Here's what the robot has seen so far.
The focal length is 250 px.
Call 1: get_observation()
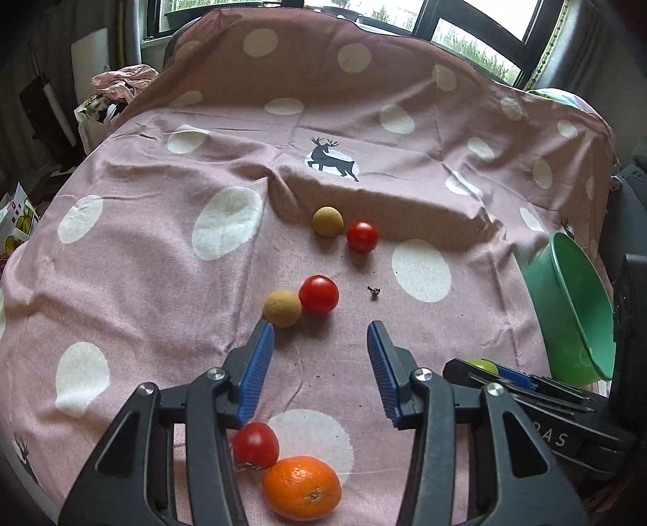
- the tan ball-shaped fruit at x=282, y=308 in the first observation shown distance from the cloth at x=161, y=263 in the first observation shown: 10.9cm
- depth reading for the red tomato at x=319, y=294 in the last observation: 16.9cm
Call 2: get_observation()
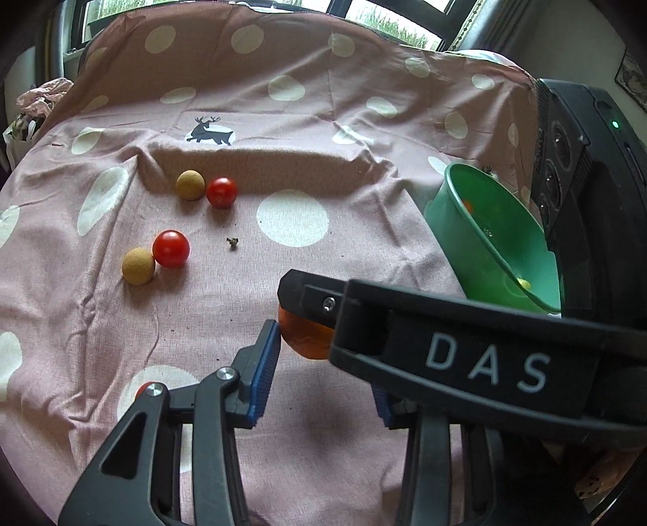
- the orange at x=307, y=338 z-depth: 10.5cm
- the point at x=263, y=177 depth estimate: 22.8cm
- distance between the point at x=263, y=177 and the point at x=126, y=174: 13.5cm
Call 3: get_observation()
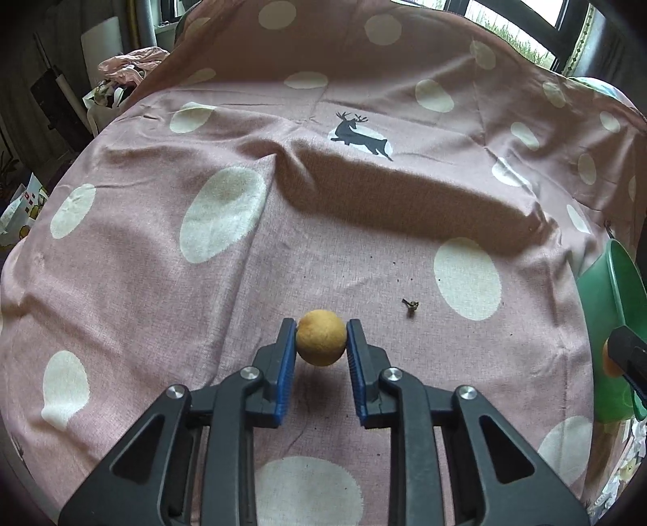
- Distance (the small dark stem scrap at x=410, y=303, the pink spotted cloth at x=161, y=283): 15.5cm
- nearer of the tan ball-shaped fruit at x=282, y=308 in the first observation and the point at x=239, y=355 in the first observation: The point at x=239, y=355 in the first observation
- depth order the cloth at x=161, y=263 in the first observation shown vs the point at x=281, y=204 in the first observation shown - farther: The point at x=281, y=204 in the first observation shown
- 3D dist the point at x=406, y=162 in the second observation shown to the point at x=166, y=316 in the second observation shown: 37.5cm
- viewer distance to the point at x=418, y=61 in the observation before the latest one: 42.0cm
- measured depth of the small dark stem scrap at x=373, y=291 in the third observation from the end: 20.0cm
